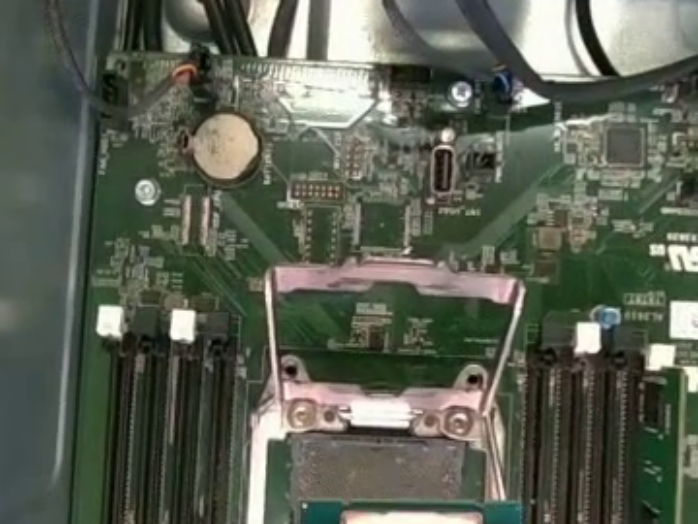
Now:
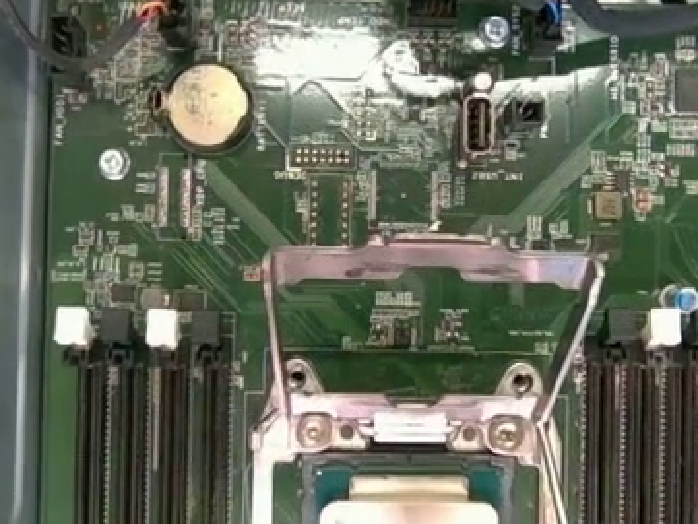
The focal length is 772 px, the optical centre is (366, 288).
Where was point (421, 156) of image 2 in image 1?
[397, 193]
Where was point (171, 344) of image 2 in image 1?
[189, 339]
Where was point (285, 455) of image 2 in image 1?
[278, 433]
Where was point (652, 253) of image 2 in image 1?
[584, 278]
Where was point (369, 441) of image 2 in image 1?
[346, 424]
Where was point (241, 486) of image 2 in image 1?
[240, 459]
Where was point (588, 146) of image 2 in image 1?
[534, 189]
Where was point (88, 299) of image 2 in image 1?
[121, 301]
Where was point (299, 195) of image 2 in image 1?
[297, 222]
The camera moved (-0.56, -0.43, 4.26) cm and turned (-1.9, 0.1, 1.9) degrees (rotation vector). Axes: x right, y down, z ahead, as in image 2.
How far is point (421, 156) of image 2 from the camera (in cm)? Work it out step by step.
In image 1: (397, 193)
Lens distortion: small
With the camera's turn undone = (397, 193) rotated by (1.9, -0.1, -1.9) degrees = (392, 166)
Shift in x = 392 - 421 = -29 px
Pixels from centre = 392 - 366 = 26 px
Depth = (focal length · move right - pixels from centre · move ahead) / shift = (772 · (-0.56) - 26 · 4.26) / (-29) = (-432.32 - 110.76) / (-29) = -543.08 / (-29) = 18.7 cm
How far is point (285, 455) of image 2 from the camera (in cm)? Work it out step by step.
In image 1: (278, 433)
Lens distortion: small
With the camera's turn undone = (278, 433) rotated by (1.9, -0.1, -1.9) degrees = (282, 410)
Shift in y = 410 - 455 = -45 px
Pixels from centre = 410 - 288 = 122 px
Depth = (focal length · move down - pixels from centre · move ahead) / shift = (772 · (-0.43) - 122 · 4.26) / (-45) = (-331.96 - 519.72) / (-45) = -851.68 / (-45) = 18.9 cm
